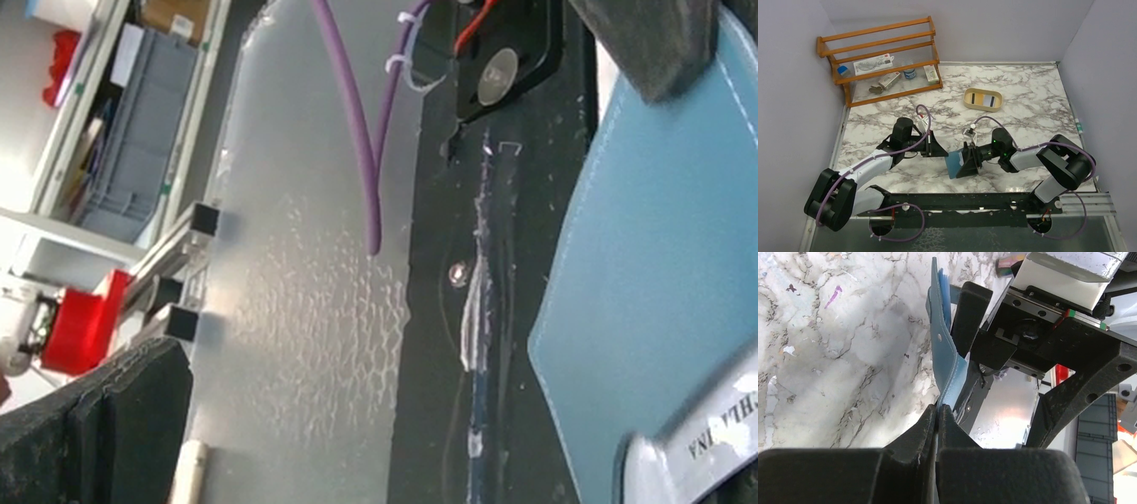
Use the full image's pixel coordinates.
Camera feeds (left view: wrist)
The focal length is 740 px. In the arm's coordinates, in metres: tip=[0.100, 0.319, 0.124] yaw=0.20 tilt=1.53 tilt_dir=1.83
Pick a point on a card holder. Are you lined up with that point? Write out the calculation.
Card holder: pixel (704, 222)
Where the gripper would land if it went straight down: (729, 466)
Gap right in the image ≈ 0.071 m (measured parallel to the ground, though from here the point appears left of the landing spot)
Gap up in the image ≈ -0.010 m (measured parallel to the ground, though from here the point appears above the landing spot)
Image right, in the arm's axes = (cos(yaw), sin(yaw)) = (cos(0.20), sin(0.20)) = (0.980, 0.199)
Image up, in the arm's axes = (-sin(yaw), cos(yaw)) = (-0.199, 0.980)
Move = gap right · image right + gap up · image up = 0.071 · (0.980, 0.199) + (-0.010) · (-0.199, 0.980) = (0.072, 0.004) m
Target = tip + move = (0.100, 0.319) + (0.072, 0.004) = (0.172, 0.323) m
Length of the move = √(0.072² + 0.004²) = 0.072 m
Lined up (within 0.02 m)? 0.072 ≥ 0.02, so no
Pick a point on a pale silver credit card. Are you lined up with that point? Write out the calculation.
Pale silver credit card: pixel (708, 441)
Where the gripper would land if it went straight down: (729, 466)
Gap right in the image ≈ 0.062 m (measured parallel to the ground, though from here the point appears left of the landing spot)
Gap up in the image ≈ -0.037 m (measured parallel to the ground, though from here the point appears above the landing spot)
Image right, in the arm's axes = (cos(yaw), sin(yaw)) = (cos(0.20), sin(0.20)) = (0.980, 0.199)
Image up, in the arm's axes = (-sin(yaw), cos(yaw)) = (-0.199, 0.980)
Move = gap right · image right + gap up · image up = 0.062 · (0.980, 0.199) + (-0.037) · (-0.199, 0.980) = (0.068, -0.024) m
Target = tip + move = (0.100, 0.319) + (0.068, -0.024) = (0.168, 0.295) m
Length of the move = √(0.068² + (-0.024)²) = 0.072 m
Lined up (within 0.02 m)? 0.072 ≥ 0.02, so no
